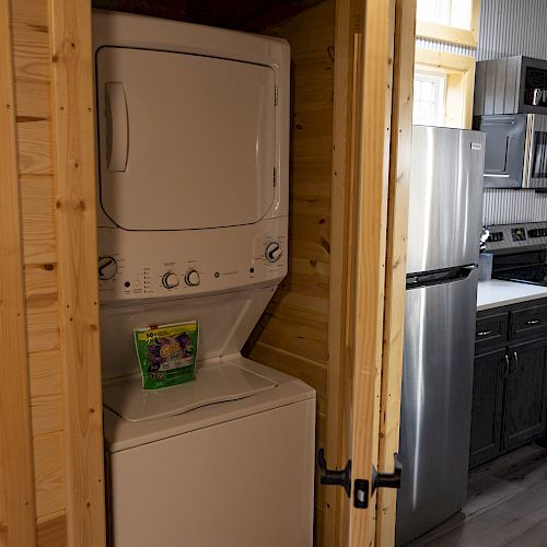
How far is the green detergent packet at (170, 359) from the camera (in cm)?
200.4
